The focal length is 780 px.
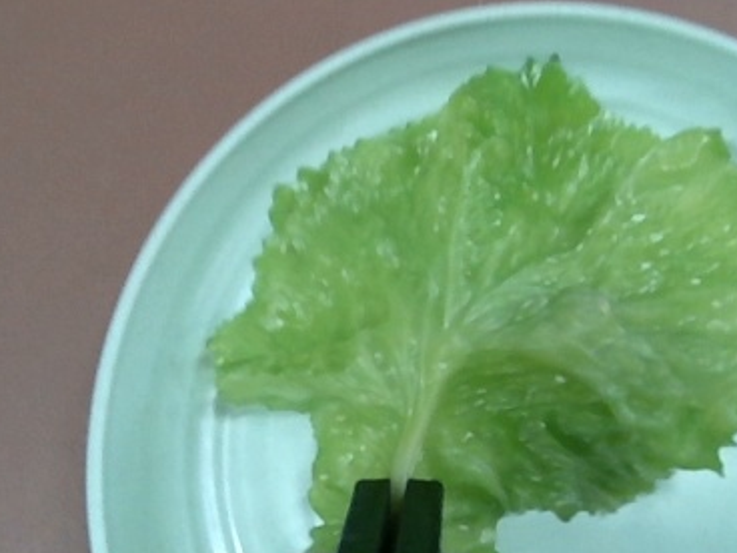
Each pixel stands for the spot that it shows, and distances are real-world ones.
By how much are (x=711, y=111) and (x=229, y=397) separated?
0.133 meters

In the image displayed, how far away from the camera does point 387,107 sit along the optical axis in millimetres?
192

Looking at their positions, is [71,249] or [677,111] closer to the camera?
[677,111]

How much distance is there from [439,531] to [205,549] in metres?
0.055

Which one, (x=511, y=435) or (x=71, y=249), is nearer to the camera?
(x=511, y=435)

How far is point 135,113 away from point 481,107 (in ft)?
0.328

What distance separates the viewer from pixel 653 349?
159 mm

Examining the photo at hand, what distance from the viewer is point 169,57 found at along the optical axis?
22.3 cm

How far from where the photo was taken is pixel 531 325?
161 mm

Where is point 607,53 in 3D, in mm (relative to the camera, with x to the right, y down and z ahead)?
(59, -55, 185)

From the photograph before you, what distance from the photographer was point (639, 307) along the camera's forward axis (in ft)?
0.530

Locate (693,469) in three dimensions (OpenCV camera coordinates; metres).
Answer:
(0.073, 0.043, 0.168)

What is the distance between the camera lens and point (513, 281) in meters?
0.165

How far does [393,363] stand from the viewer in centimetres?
16.7

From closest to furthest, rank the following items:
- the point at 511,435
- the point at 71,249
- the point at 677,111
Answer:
the point at 511,435
the point at 677,111
the point at 71,249

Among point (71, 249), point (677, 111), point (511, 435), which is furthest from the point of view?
point (71, 249)

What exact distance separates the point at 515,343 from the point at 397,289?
2.8 cm

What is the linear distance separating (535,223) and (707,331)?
0.043 m

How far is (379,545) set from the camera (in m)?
0.136

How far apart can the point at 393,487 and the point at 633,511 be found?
0.183 feet

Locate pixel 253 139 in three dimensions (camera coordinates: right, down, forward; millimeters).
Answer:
(-26, -32, 183)

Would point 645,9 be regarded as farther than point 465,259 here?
Yes

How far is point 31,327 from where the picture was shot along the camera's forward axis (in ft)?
0.666
